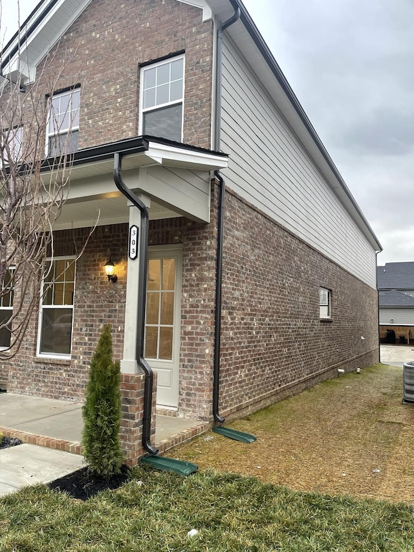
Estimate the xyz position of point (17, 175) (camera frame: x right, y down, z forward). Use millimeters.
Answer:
(-1551, -822, 3348)

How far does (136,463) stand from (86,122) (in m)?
5.84

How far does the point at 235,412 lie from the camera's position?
6316 mm

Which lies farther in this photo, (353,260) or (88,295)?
(353,260)

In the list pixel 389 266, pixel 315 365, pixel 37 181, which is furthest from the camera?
pixel 389 266

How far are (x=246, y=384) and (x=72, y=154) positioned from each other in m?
4.42

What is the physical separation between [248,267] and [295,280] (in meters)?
2.81

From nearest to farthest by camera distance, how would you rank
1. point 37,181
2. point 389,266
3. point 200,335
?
point 37,181 < point 200,335 < point 389,266

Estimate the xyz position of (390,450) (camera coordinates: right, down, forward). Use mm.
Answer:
(2306, 2200, 5152)

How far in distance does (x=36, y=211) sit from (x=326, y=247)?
407 inches

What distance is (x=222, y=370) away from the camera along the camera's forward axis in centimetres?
591

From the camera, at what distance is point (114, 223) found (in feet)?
22.0

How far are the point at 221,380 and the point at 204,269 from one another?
161 cm

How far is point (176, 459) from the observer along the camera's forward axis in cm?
448

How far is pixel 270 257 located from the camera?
312 inches

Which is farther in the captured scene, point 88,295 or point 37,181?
point 88,295

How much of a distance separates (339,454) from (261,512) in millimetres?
2090

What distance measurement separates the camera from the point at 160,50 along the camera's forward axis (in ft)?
21.9

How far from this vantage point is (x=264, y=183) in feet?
26.2

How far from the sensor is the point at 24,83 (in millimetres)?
8320

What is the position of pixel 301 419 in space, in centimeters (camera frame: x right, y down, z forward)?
(156, 239, 680)

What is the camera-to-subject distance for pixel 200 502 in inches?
135

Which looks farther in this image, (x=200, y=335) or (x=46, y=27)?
(x=46, y=27)
